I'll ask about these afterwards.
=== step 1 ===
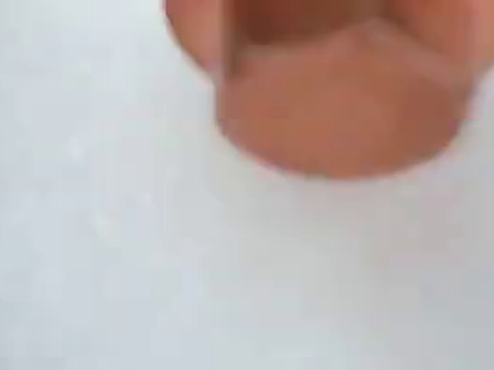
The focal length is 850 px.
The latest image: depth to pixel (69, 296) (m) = 0.12
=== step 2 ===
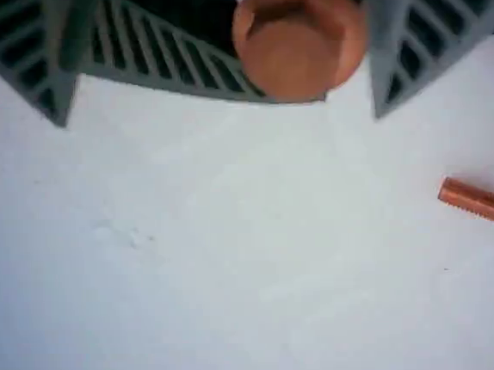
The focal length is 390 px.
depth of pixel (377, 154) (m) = 0.25
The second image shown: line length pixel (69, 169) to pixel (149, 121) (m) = 0.06
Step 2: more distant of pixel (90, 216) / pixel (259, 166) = pixel (259, 166)
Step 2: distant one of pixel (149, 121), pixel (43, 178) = pixel (149, 121)
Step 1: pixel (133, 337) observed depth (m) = 0.12
